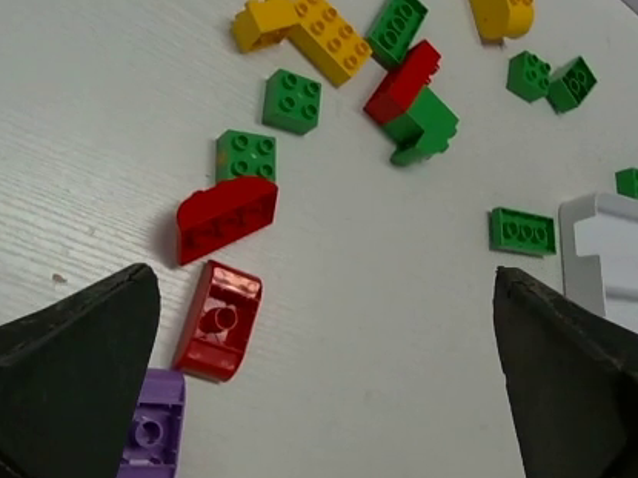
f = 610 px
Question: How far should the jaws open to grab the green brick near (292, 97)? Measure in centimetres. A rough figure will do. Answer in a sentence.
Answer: The green brick near (292, 97) is roughly 4 cm across.

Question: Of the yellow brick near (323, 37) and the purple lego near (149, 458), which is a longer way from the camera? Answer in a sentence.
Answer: Of the pair the yellow brick near (323, 37) and the purple lego near (149, 458), the one farther out is the yellow brick.

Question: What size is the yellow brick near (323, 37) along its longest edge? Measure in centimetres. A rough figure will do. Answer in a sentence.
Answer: The longest side of the yellow brick near (323, 37) is approximately 6 cm.

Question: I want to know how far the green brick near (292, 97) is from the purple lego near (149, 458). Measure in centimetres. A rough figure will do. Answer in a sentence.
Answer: In the real scene, the green brick near (292, 97) and the purple lego near (149, 458) are separated by 22 cm, point to point.

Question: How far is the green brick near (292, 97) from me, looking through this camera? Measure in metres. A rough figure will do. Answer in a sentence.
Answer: The range from the camera to the green brick near (292, 97) is 0.38 m.

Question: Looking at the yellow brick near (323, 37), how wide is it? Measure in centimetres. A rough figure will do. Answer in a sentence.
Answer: To fit around the yellow brick near (323, 37), the fingers should spread 4 cm.

